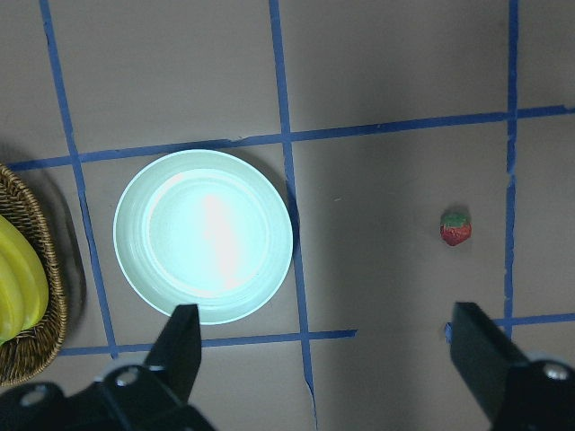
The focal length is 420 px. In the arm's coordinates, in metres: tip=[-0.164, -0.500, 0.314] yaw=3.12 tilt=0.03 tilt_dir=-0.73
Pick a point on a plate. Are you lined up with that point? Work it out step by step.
Plate: pixel (204, 237)
Going straight down, the gripper lands at: (317, 196)
Offset right in the image ≈ -0.128 m
Offset up in the image ≈ -0.044 m
Image right, in the arm's axes = (cos(yaw), sin(yaw)) = (cos(3.12), sin(3.12)) = (-1.000, 0.022)
Image up, in the arm's axes = (-sin(yaw), cos(yaw)) = (-0.022, -1.000)
Move = offset right × image right + offset up × image up = -0.128 × (-1.000, 0.022) + (-0.044) × (-0.022, -1.000) = (0.129, 0.041) m
Target = tip + move = (-0.164, -0.500) + (0.129, 0.041) = (-0.035, -0.459) m
Length of the move = √(0.129² + 0.041²) = 0.135 m
Lined up (within 0.02 m)? 0.135 ≥ 0.02, so no
